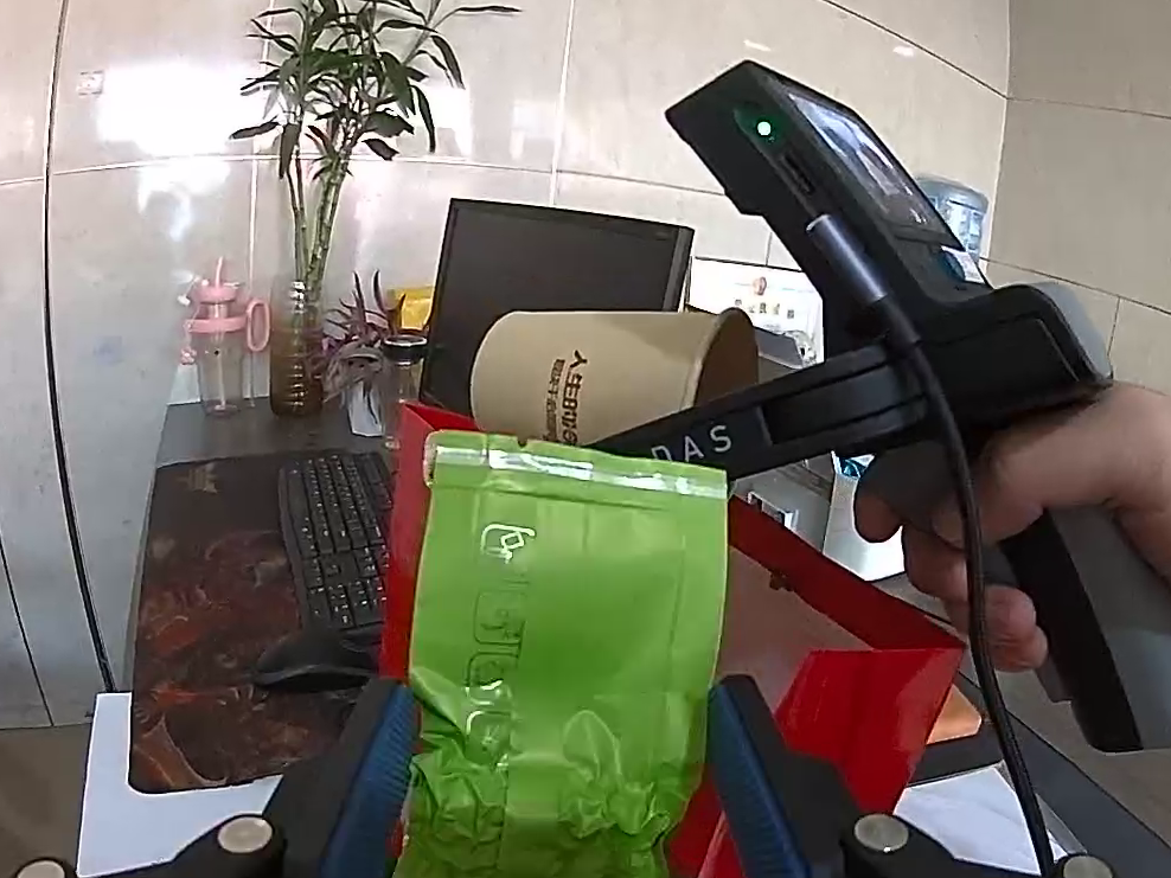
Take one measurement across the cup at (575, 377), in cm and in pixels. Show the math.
Actual size ~ 9.9 cm
Edge pixels: (472, 379), (756, 376)
Apparent size = sqrt((756 - 472)**2 + (379 - 376)**2) = 284 px
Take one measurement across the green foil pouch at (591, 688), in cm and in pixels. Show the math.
Actual size ~ 4.7 cm
Edge pixels: (409, 673), (705, 698)
Apparent size = sqrt((705 - 409)**2 + (698 - 673)**2) = 297 px
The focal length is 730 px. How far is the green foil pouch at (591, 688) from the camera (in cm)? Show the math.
Distance = focal length * actual size / apparent size = 730 * 4.7 / 297 = 11.6 cm
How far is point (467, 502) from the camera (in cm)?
11.0
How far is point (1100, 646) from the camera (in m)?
0.145
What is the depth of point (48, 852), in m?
1.059
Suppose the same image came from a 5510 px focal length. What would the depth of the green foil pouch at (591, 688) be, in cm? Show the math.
Distance = focal length * actual size / apparent size = 5510 * 4.7 / 297 = 87.2 cm
